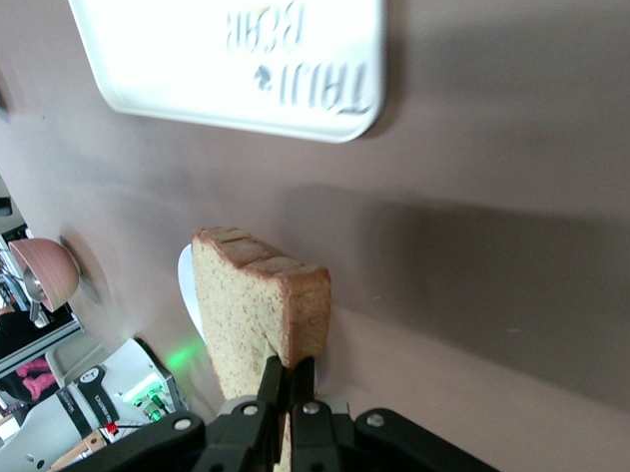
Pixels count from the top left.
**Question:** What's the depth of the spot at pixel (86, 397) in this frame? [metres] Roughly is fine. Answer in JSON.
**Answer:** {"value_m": 0.78}

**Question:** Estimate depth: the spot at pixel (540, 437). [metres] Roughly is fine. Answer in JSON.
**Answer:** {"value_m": 0.27}

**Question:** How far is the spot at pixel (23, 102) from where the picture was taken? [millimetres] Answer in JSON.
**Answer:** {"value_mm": 720}

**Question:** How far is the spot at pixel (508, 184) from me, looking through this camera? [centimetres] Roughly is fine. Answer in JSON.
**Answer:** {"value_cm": 21}

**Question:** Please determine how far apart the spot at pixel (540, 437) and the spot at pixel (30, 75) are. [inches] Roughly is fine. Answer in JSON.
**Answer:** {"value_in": 33}

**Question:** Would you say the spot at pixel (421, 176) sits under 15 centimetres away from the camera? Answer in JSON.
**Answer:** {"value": false}

